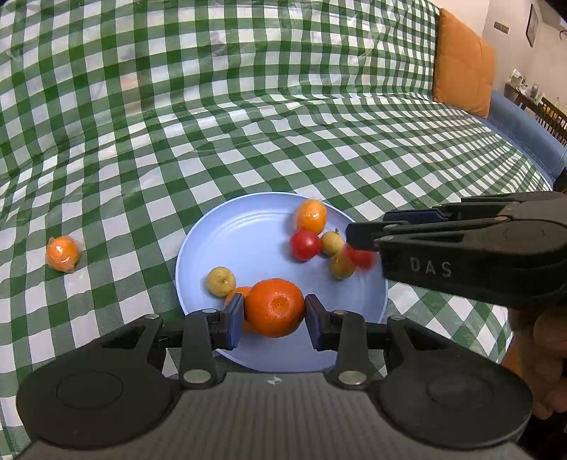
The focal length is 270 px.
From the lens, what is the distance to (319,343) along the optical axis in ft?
0.320

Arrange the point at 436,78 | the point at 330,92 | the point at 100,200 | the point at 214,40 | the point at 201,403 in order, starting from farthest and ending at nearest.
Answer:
the point at 436,78, the point at 330,92, the point at 214,40, the point at 100,200, the point at 201,403

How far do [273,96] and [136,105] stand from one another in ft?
0.971

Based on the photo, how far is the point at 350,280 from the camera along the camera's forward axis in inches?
10.30

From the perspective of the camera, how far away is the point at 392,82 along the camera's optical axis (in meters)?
0.688

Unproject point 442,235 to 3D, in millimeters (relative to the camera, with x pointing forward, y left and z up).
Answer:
(93, -67, 0)

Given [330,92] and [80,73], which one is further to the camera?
[330,92]

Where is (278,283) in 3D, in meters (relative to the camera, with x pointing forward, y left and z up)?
(0.148, -0.001, -0.026)

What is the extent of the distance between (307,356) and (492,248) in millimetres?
168

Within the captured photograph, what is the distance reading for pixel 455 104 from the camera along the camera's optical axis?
804 mm

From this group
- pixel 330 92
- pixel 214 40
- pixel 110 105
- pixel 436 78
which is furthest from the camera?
pixel 436 78

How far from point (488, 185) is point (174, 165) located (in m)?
0.654

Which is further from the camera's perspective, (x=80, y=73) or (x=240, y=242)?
(x=80, y=73)

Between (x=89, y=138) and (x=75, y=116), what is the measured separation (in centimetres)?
5.4

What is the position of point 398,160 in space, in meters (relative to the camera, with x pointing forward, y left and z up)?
(0.434, -0.223, 0.140)

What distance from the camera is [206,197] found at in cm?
32.0

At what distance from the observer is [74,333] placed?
0.187m

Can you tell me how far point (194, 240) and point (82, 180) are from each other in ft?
0.789

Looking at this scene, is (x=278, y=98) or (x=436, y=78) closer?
(x=278, y=98)

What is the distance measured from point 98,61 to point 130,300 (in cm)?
41.9

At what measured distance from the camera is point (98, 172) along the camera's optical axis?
33.0 cm

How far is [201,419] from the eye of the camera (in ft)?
0.146

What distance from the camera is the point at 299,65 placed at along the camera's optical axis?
531 millimetres
